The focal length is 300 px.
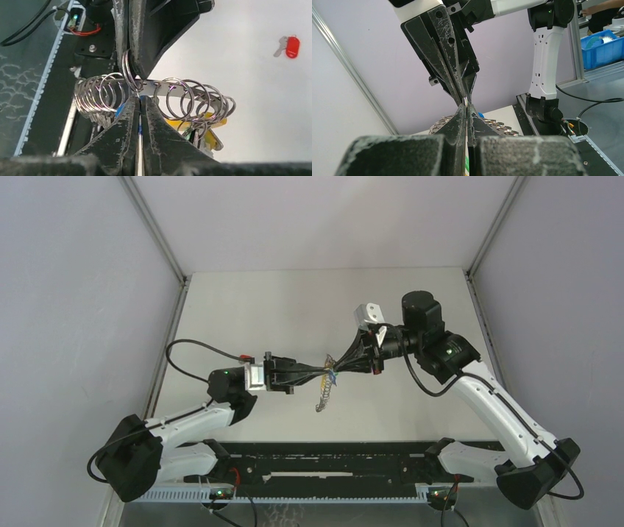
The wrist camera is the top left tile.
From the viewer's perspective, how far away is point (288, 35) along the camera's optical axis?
0.571 meters

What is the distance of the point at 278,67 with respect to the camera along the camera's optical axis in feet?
1.766

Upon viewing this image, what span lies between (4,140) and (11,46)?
193 mm

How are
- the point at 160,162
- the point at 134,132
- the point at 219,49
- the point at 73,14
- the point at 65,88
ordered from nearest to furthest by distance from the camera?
the point at 160,162, the point at 134,132, the point at 65,88, the point at 219,49, the point at 73,14

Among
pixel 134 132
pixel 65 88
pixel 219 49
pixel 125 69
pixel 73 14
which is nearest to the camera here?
pixel 134 132

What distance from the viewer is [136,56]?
147mm

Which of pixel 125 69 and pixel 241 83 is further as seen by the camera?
pixel 241 83

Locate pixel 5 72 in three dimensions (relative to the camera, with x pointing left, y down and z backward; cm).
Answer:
(28.2, -3.0, -53.9)

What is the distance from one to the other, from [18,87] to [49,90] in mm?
59

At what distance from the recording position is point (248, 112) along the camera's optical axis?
500mm

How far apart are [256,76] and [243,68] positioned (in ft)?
0.084

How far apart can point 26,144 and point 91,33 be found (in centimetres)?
23.4

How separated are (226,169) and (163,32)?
0.485 ft

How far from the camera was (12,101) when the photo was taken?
51.1 centimetres

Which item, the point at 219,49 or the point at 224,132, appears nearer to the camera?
the point at 224,132

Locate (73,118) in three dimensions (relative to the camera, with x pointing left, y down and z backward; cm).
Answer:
(14.0, 5.1, -49.7)

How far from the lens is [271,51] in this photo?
555 millimetres

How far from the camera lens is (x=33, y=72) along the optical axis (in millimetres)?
538

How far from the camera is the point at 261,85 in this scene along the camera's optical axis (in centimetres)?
52.3

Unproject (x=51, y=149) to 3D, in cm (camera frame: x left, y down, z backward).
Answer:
(16.8, 9.9, -47.2)

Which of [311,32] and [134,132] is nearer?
[134,132]

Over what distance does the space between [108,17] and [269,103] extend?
331mm

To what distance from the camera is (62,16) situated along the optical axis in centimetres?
59.8
